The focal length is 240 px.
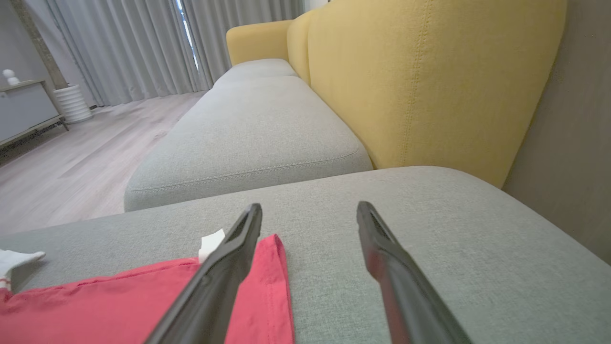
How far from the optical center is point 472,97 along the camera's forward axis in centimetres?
41.1

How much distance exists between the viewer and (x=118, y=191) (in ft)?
3.732

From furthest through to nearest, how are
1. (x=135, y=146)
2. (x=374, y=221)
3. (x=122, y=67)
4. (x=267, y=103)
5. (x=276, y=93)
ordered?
(x=122, y=67)
(x=135, y=146)
(x=276, y=93)
(x=267, y=103)
(x=374, y=221)

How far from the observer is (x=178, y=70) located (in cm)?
303.0

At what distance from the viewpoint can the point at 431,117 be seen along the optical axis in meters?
0.432

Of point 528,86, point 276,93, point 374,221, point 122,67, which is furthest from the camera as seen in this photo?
point 122,67

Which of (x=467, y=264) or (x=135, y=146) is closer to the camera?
(x=467, y=264)

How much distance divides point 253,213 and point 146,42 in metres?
3.836

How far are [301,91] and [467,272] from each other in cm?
90.4

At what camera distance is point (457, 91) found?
0.404 metres

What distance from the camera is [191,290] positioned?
0.216 feet

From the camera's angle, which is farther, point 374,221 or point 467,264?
point 467,264

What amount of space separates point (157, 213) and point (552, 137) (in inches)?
28.58

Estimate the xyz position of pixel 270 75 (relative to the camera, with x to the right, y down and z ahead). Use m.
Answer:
(-0.215, -0.710, 1.432)

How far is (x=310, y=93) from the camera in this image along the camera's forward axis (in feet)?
3.079

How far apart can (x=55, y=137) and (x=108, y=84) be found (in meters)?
1.280

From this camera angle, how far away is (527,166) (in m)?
0.505

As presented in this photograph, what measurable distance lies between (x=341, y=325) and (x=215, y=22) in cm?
360.6

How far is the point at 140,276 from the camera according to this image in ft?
0.694

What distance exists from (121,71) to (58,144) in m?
1.555

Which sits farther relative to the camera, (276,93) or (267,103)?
(276,93)

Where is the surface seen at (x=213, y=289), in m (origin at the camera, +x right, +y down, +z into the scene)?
(-0.027, 0.028, 0.068)

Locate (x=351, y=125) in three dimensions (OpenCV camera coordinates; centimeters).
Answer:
(13.2, -19.2, 68.5)
